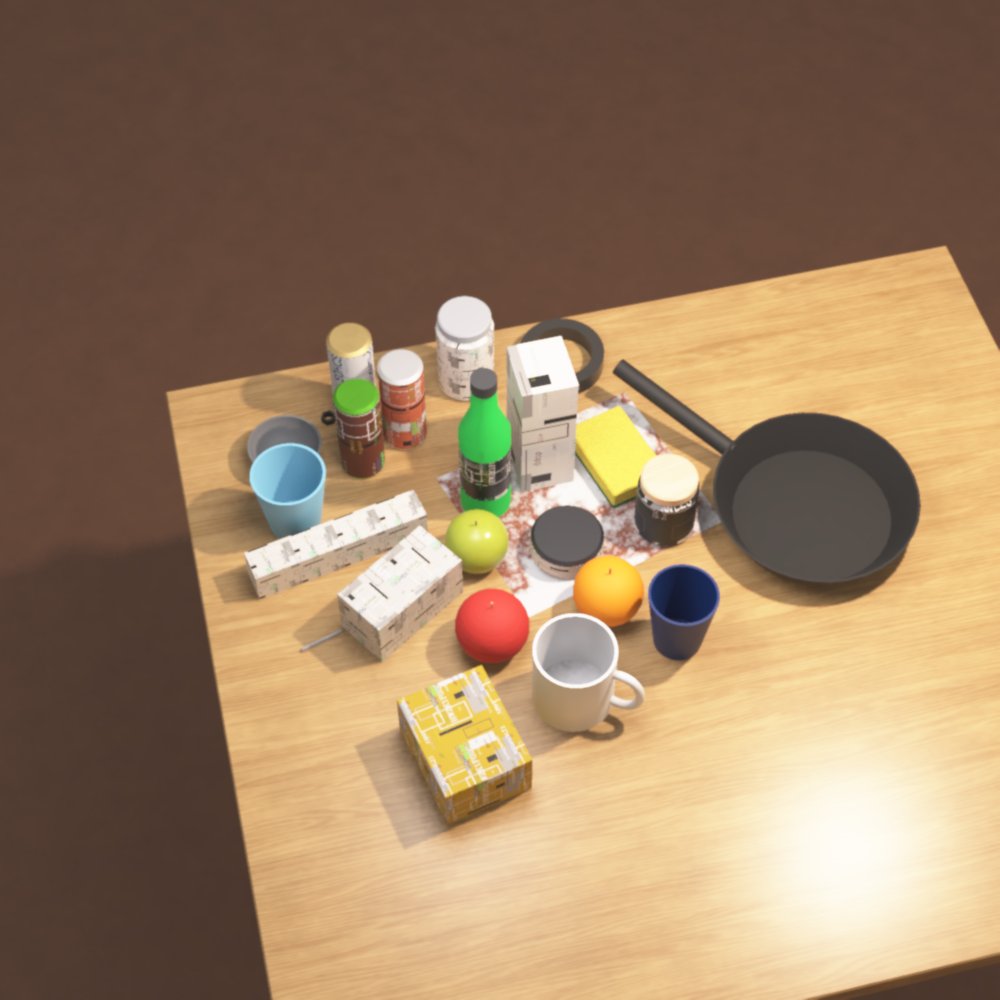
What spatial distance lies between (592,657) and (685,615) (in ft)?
0.402

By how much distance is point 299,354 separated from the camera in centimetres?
339.9

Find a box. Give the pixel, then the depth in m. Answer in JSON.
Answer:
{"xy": [541, 412], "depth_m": 2.069}

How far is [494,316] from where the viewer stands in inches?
135.80

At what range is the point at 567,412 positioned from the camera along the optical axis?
2.081m

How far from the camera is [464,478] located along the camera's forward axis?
2.116m

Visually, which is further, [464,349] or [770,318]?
[770,318]

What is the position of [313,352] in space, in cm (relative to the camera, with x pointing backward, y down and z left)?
(-340.2, -27.3, 34.5)

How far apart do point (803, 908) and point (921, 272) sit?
0.899 meters

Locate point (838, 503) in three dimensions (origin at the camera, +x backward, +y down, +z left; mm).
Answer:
(-2174, 4, -400)

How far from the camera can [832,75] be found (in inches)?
150.24

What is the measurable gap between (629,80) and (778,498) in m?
1.849

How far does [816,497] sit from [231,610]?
2.291 feet

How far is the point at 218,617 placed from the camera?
6.867 feet

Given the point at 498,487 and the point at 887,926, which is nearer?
the point at 887,926

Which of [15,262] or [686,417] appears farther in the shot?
[15,262]

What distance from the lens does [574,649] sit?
2.035m

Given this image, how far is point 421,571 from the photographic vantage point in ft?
6.707
